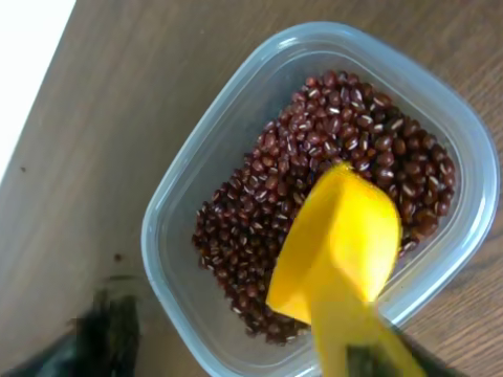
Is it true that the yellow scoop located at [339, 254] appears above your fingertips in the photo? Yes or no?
yes
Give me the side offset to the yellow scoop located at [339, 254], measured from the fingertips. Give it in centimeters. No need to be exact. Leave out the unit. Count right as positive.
+3
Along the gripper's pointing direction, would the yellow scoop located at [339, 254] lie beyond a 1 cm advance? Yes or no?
yes
